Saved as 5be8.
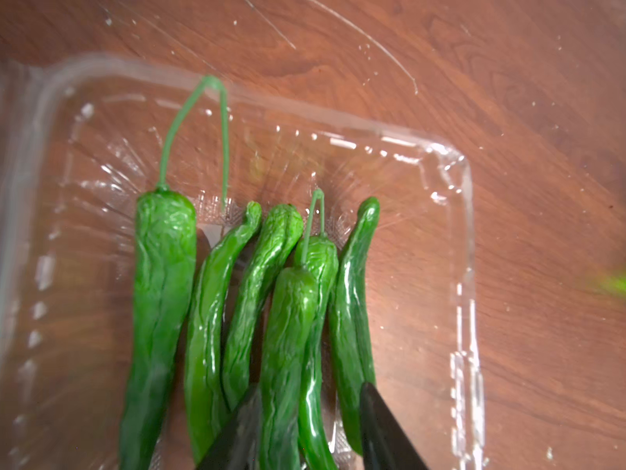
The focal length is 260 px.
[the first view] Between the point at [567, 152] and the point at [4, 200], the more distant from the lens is the point at [567, 152].
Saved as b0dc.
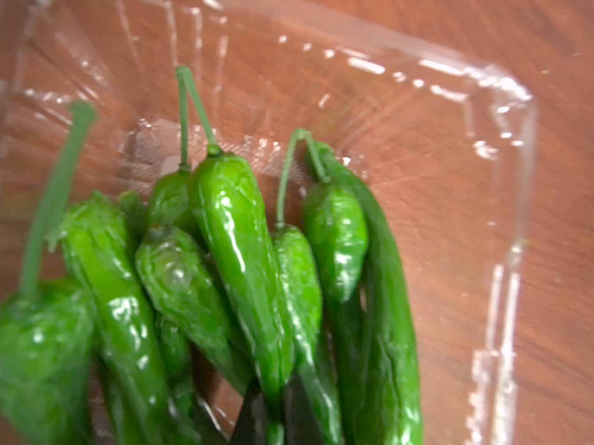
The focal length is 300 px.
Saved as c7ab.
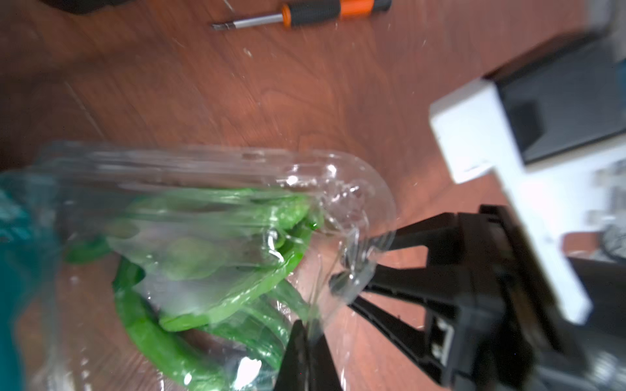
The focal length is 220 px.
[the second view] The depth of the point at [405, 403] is 0.101 m.
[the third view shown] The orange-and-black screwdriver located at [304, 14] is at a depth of 0.155 m.
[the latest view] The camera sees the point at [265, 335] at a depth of 0.156 m.
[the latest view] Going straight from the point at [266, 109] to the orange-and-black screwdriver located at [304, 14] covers 0.068 m.
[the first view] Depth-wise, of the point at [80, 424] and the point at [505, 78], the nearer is the point at [80, 424].
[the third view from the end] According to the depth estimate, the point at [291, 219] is 0.122 m from the camera.
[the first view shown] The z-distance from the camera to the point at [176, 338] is 0.102 m.
